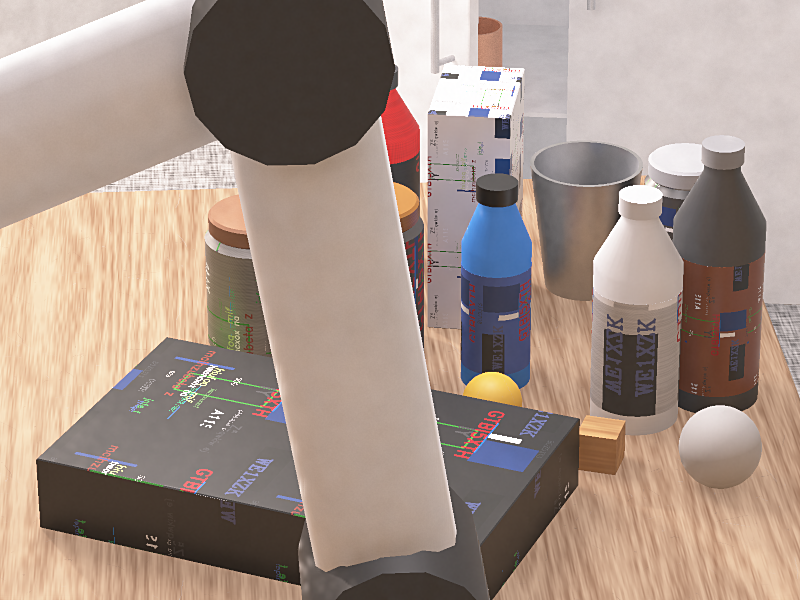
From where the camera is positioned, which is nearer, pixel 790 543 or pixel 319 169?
pixel 319 169

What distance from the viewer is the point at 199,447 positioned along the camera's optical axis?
2.138m

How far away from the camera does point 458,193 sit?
2357 millimetres

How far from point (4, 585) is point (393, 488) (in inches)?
16.94

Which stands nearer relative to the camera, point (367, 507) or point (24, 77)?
point (24, 77)

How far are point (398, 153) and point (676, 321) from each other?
12.13 inches

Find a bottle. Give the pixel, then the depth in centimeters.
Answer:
(637, 318), 221.9 centimeters

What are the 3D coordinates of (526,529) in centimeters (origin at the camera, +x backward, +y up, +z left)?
(-210.6, -15.1, -8.3)

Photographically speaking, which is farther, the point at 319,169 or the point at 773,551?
the point at 773,551

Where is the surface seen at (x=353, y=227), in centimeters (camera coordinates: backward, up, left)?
(-167.8, 3.8, 2.4)

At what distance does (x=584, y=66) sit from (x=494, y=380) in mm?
1908

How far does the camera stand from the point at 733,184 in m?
2.226

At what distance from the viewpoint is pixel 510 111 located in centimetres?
233.4

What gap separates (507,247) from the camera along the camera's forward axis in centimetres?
226.9

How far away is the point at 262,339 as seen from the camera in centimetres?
234.4

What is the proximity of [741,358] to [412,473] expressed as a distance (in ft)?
1.878

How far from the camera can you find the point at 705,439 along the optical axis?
2.162m

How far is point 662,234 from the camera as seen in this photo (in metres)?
2.215
